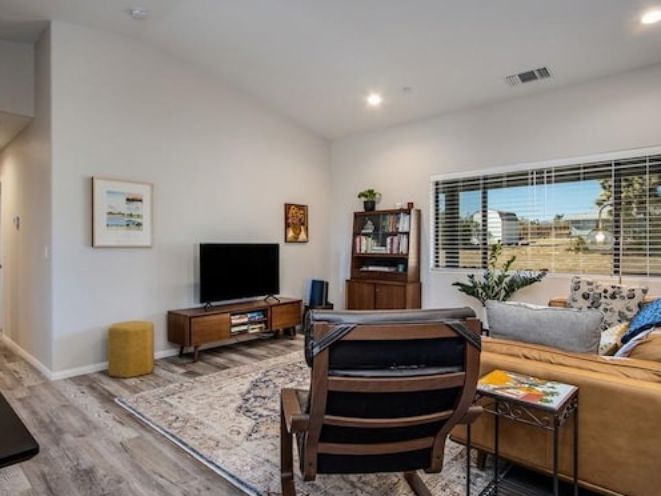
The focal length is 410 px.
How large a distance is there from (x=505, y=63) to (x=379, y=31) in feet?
4.36

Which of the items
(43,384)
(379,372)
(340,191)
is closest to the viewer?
(379,372)

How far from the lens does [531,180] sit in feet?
16.1

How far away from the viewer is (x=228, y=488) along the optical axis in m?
2.10

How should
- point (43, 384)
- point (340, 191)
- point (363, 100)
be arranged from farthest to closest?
1. point (340, 191)
2. point (363, 100)
3. point (43, 384)

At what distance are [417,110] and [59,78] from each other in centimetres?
400

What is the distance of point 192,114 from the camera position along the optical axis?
187 inches

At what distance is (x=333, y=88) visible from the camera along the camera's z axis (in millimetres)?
5026

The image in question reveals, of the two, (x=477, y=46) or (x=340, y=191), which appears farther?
(x=340, y=191)

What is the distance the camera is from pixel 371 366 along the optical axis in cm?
146

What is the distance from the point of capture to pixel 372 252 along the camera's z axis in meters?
5.88

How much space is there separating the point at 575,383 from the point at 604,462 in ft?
1.15

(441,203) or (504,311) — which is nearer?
(504,311)

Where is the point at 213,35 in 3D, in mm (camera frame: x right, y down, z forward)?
(-1191, -2156, 4145)

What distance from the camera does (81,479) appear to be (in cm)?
213

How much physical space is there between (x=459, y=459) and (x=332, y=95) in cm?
423

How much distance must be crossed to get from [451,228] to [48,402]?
4.75 metres

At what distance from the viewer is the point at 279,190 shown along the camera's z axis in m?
5.78

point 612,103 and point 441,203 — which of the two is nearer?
point 612,103

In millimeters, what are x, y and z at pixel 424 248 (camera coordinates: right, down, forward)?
(1245, 11, 5657)

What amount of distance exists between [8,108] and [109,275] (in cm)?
190

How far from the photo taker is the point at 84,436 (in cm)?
259

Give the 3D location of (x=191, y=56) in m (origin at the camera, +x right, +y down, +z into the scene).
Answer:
(-1.57, -2.14, 4.56)
